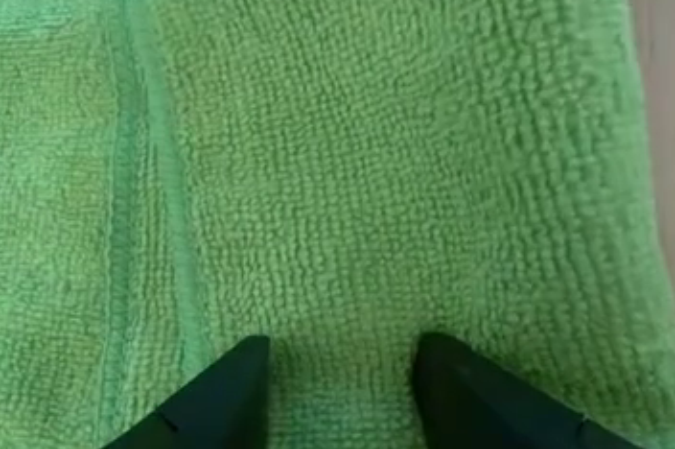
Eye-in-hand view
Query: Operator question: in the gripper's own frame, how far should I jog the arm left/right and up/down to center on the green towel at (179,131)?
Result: left: 1.2 inches / up: 1.5 inches
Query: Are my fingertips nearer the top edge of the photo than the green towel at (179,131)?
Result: no
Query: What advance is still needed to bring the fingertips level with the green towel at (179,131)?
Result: 0.7 inches
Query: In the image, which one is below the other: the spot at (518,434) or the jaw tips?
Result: the spot at (518,434)
